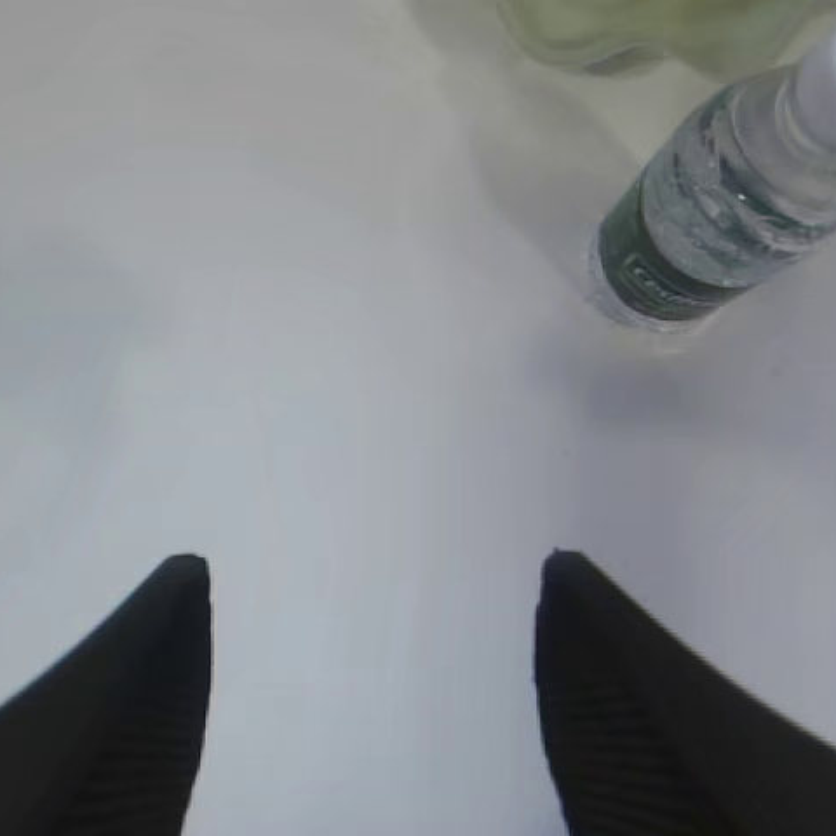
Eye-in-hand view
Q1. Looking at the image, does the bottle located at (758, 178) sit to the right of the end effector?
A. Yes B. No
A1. A

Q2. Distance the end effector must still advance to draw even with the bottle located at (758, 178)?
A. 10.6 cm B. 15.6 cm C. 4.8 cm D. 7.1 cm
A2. B

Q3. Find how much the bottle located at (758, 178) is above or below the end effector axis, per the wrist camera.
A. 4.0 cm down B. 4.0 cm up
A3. B

